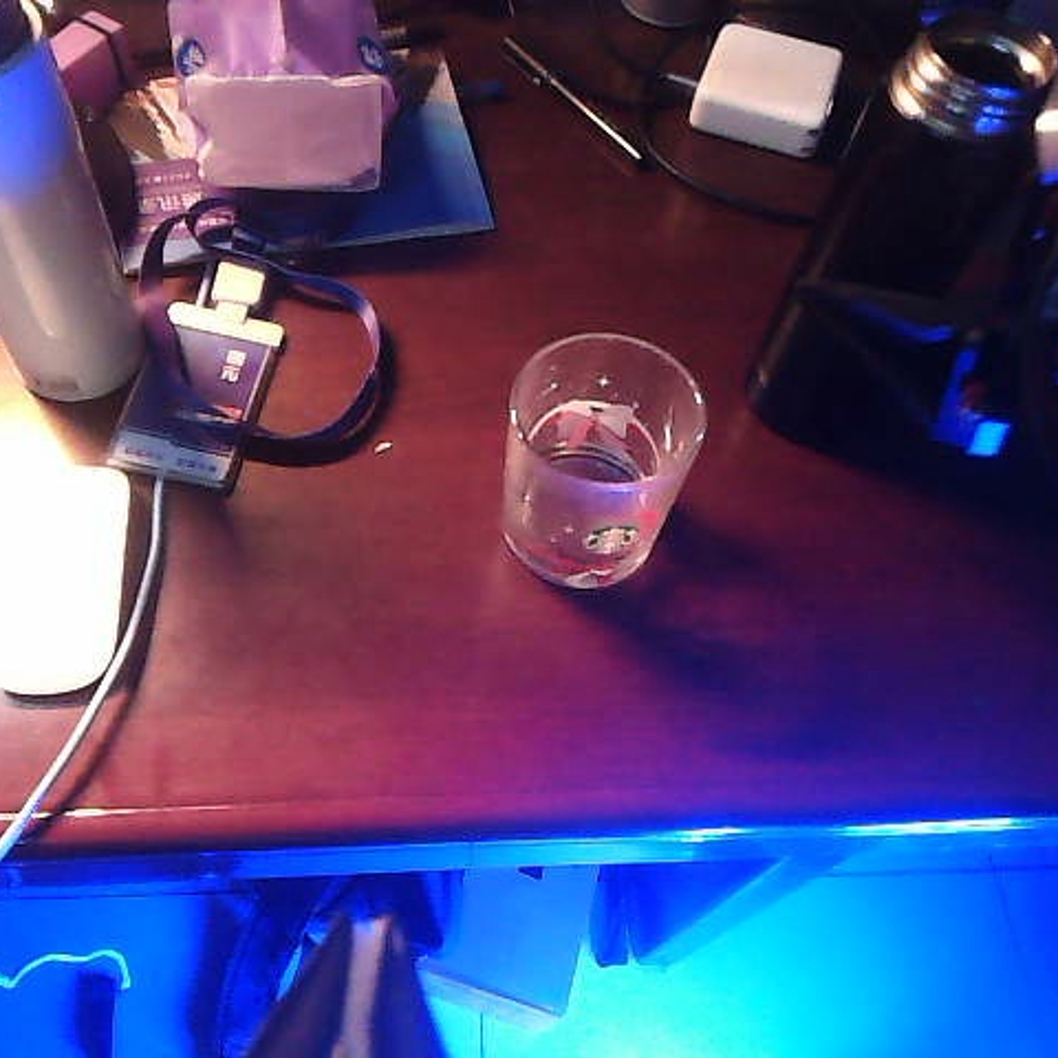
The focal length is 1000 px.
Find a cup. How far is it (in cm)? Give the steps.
Position in the image: (605, 457)
Edge pixels: (542, 577), (637, 339)
Apparent span = √((637 − 542)² + (577 − 339)²) = 256 px
Actual span ≈ 11.3 cm
Depth = focal length × actual span / apparent span = 1000 × 11.3 / 256 = 44.1 cm
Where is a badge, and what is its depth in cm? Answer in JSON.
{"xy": [203, 384], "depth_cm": 50.6}
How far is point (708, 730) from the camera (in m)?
0.433
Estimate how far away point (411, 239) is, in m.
0.567
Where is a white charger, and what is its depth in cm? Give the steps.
Position in the image: (763, 84)
Edge pixels: (704, 72), (831, 107)
Apparent span = √((831 − 704)² + (107 − 72)²) = 132 px
Actual span ≈ 7.9 cm
Depth = focal length × actual span / apparent span = 1000 × 7.9 / 132 = 59.8 cm
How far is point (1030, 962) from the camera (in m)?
1.157
